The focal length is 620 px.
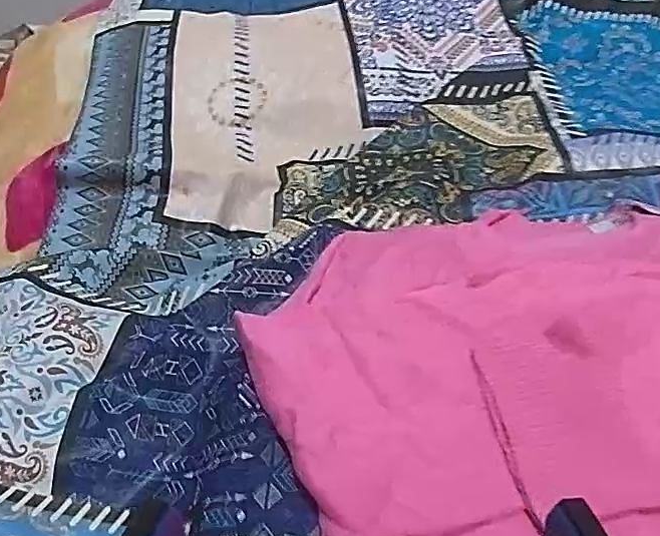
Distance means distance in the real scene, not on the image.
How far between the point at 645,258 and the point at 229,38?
0.431 m

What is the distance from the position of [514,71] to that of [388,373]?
347 mm

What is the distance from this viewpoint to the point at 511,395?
0.252 meters

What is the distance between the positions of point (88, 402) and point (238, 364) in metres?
0.083

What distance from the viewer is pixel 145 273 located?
16.16 inches

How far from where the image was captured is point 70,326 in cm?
33.6

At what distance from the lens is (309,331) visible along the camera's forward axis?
292 millimetres

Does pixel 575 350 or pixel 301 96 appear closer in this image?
pixel 575 350

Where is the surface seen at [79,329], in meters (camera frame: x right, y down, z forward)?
(-0.145, 0.032, 0.337)

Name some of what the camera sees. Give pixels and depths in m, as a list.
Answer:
- pink buttoned garment (615,408): 0.238 m
- patchwork bedspread (264,127): 0.527 m

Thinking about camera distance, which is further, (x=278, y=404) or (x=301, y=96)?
(x=301, y=96)

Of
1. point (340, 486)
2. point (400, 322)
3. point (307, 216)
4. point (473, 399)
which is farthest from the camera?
point (307, 216)

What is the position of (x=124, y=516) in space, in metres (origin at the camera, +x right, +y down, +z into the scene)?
(-0.101, 0.117, 0.269)

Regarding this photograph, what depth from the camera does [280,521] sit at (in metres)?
0.233

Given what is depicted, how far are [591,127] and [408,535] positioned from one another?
337 mm

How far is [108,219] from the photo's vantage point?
17.20 inches

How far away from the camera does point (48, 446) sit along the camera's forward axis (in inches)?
11.00

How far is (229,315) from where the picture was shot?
0.338 m
